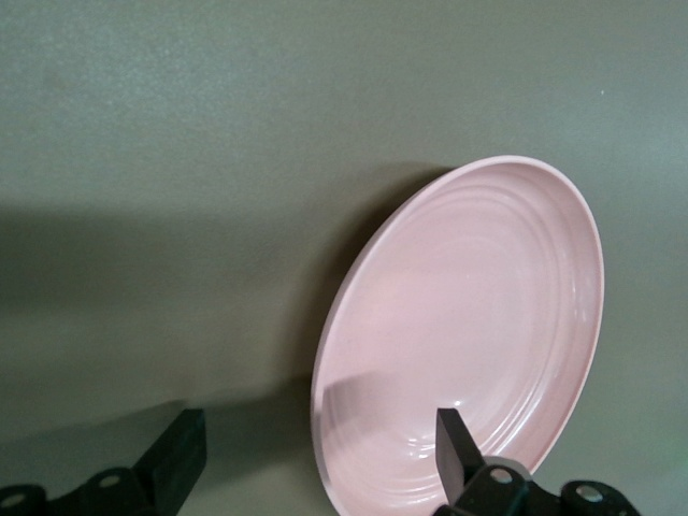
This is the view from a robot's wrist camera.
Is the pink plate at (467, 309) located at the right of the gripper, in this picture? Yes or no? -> yes
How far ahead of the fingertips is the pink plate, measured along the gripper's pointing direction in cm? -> approximately 6.2 cm
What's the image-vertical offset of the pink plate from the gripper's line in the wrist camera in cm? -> up by 3.2 cm
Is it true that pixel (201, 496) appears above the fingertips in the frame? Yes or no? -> no
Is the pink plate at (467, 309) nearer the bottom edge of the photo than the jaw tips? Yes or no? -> no
